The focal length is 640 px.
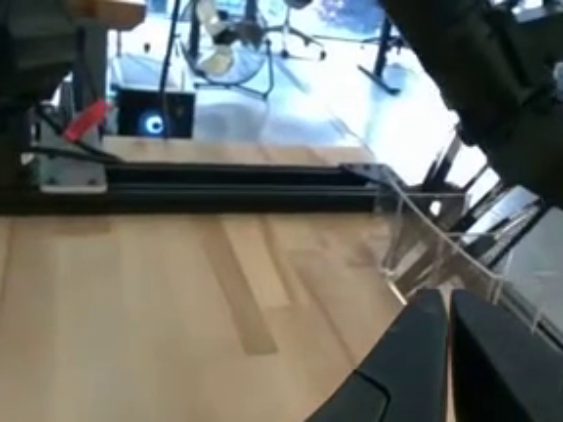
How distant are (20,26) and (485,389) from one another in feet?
1.574

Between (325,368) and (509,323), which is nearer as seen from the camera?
(509,323)

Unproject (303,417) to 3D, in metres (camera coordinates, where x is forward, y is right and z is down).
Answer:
(0.375, 0.014, 0.121)

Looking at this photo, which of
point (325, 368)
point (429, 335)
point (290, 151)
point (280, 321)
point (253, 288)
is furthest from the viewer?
point (290, 151)

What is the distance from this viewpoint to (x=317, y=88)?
3.900 m

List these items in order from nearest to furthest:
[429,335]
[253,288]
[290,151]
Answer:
[429,335] → [253,288] → [290,151]

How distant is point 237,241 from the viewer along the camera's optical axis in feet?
1.825

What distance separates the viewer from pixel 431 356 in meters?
0.076

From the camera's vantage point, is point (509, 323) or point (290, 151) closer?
point (509, 323)

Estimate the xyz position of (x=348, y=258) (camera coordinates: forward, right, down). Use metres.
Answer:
(0.549, 0.059, 0.041)

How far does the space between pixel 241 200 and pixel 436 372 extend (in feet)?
1.752

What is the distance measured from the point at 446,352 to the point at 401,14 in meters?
0.315

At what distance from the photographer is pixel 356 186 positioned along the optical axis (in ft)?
2.132

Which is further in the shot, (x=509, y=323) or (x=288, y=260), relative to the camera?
(x=288, y=260)

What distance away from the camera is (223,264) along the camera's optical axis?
20.49 inches

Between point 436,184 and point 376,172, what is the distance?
14.6 cm

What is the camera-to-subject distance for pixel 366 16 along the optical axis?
4651 millimetres

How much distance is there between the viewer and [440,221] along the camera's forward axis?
19.95 inches

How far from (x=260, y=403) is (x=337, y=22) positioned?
178.29 inches

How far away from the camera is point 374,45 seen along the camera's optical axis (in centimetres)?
468.6

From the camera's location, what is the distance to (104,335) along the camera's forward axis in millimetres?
426

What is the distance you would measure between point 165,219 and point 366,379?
0.517 metres

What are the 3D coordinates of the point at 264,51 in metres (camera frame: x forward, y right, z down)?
(3.810, -0.082, -0.934)
